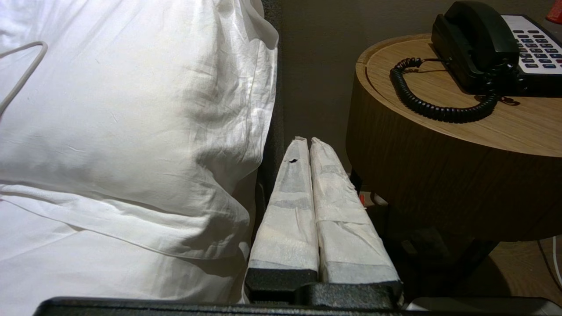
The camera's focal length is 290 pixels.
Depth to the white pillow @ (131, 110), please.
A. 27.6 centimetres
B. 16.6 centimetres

A.

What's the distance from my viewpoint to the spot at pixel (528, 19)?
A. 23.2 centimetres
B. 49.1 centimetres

B.

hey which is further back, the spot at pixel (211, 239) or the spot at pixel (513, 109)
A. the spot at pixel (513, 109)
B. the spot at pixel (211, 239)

A.

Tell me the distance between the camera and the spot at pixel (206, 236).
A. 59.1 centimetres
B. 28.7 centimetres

B.

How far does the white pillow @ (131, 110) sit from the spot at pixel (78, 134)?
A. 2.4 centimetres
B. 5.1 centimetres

B.

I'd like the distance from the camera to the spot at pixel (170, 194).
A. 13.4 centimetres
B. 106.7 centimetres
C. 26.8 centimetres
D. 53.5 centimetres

C.

